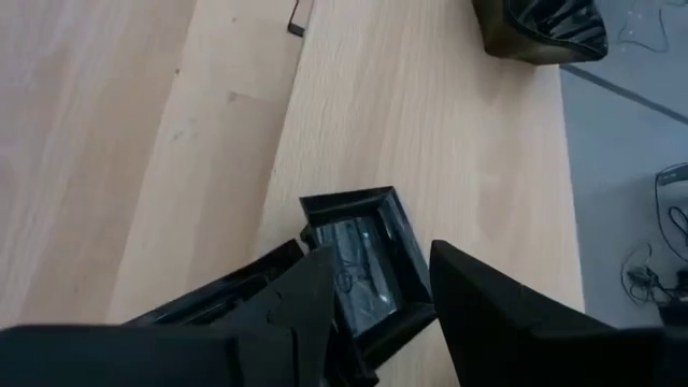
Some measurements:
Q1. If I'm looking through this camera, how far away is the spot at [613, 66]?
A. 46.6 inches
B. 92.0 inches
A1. B

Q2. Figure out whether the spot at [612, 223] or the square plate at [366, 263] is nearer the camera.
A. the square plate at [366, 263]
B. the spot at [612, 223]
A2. A

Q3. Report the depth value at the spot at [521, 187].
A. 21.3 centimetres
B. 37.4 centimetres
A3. A

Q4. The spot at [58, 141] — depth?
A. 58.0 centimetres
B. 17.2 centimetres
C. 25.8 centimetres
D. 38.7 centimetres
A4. C

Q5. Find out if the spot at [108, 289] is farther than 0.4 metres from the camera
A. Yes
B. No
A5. B

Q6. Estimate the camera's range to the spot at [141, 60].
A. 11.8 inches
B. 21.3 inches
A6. A

